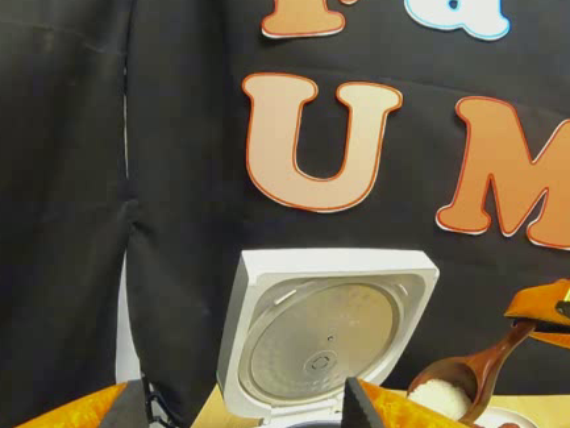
[request] Tell me how far into the scene the surface at [174, 138] sits, measured from the camera. I need it in inches.
[reply] Approximately 33.8 in.
[request] What's the distance to the surface at [70, 29] from the camera position, in inches?
[reply] 24.1 in from the camera.
[request] What's the spatial distance between the surface at [356, 216] and the surface at [166, 353], in inches?
[reply] Estimated: 24.0 in.
[request] Depth check: which is nearer the camera, the surface at [356, 216] or the surface at [166, 353]?
[reply] The surface at [356, 216] is closest.
[request] How far are the surface at [70, 29] and the surface at [99, 237] from each other, in inches?
[reply] Best guess: 19.0 in.
[request] depth from camera for the surface at [181, 231]
I need it in inches.
[reply] The depth is 36.0 in.
